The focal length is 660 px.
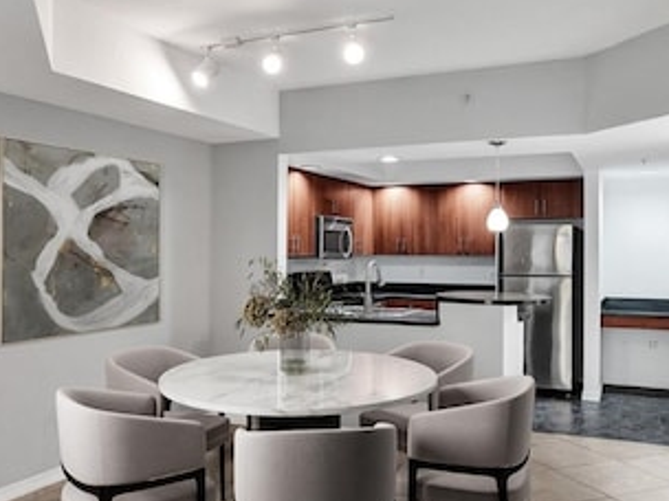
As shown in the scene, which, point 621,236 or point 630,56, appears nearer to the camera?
point 630,56

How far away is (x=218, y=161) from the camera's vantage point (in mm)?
5431

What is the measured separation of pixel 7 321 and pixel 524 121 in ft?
11.4

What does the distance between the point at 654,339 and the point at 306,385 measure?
15.8 feet

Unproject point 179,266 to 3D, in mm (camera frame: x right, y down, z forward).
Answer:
(-1182, 126, 5084)

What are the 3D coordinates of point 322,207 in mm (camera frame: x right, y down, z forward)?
(-114, -419, 6479)

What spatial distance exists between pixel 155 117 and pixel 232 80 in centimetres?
65

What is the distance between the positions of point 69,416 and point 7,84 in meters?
1.98

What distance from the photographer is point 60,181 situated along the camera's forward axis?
4.04 meters

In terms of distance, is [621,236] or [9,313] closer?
[9,313]

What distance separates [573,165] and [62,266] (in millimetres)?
4562

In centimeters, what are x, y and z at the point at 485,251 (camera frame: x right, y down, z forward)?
(162, 1, 709)

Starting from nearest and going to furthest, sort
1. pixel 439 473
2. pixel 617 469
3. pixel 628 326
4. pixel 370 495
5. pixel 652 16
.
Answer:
pixel 370 495
pixel 439 473
pixel 652 16
pixel 617 469
pixel 628 326

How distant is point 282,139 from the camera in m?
5.25

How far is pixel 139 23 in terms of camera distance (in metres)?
3.65

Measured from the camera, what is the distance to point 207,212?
5412 millimetres

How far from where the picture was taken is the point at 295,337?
316cm

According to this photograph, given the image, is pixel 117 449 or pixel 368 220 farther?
pixel 368 220

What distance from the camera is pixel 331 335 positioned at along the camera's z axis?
3658 mm

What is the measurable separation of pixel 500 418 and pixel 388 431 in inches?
23.6

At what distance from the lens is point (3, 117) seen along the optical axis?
372 cm

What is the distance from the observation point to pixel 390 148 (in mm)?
4967

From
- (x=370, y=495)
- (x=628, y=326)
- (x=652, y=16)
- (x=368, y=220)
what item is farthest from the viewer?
(x=368, y=220)
